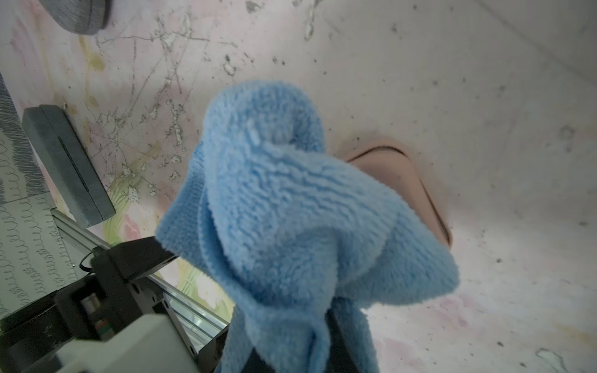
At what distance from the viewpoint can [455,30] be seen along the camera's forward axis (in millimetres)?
91

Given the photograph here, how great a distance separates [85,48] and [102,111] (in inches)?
2.38

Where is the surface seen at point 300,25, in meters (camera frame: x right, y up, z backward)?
(0.003, 0.085, -0.120)

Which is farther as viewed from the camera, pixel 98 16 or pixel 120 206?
pixel 120 206

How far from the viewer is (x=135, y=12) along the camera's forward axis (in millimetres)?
175

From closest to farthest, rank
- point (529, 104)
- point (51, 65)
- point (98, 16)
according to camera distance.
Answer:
point (529, 104)
point (98, 16)
point (51, 65)

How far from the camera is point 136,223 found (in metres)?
0.296

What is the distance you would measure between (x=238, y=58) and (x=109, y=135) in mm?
221

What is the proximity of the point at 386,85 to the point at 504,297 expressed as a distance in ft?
0.412

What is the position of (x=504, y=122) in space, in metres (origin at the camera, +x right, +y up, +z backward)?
(0.094, 0.026, -0.093)

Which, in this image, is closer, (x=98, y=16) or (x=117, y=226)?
(x=98, y=16)

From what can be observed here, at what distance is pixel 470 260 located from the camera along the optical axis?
0.381 feet

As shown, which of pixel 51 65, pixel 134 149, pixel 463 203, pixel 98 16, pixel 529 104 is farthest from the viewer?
pixel 51 65

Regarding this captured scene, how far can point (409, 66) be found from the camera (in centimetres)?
10.3

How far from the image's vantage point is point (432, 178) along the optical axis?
0.369ft

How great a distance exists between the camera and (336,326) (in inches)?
2.78

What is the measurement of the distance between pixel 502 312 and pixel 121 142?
36.8 cm

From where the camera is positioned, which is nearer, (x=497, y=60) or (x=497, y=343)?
(x=497, y=60)

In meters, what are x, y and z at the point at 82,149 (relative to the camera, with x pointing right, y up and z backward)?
(-0.303, 0.046, -0.298)

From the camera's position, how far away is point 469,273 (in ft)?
0.389

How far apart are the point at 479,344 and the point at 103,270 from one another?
229 mm

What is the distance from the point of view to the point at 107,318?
0.384 ft

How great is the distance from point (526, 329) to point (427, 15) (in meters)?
0.161
